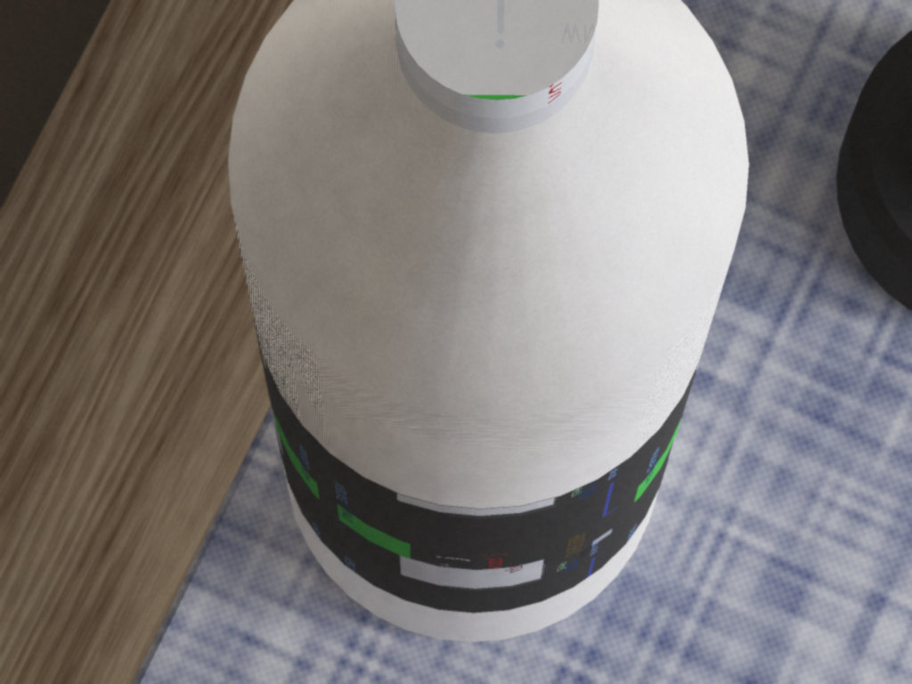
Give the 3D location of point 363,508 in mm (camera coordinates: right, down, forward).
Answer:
(-18, 33, 674)

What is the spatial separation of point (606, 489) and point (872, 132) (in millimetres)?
162

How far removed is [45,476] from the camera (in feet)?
4.67

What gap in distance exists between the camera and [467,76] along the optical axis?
50.0cm

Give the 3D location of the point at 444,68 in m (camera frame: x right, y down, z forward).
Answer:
(-0.002, -0.040, 0.500)

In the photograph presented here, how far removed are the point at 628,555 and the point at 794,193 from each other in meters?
0.10

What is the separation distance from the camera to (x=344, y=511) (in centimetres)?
69.3

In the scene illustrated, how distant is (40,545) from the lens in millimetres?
1416

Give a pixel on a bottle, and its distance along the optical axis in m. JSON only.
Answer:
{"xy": [483, 287], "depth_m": 0.545}

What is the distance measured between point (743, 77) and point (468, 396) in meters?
0.28

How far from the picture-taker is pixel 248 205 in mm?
571

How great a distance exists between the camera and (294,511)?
2.598 ft

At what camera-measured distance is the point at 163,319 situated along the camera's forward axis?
1440mm

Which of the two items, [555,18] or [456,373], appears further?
[456,373]

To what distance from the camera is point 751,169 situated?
822mm

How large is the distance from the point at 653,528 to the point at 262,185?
0.26 meters

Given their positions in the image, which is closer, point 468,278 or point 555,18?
point 555,18

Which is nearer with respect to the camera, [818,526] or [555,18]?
[555,18]
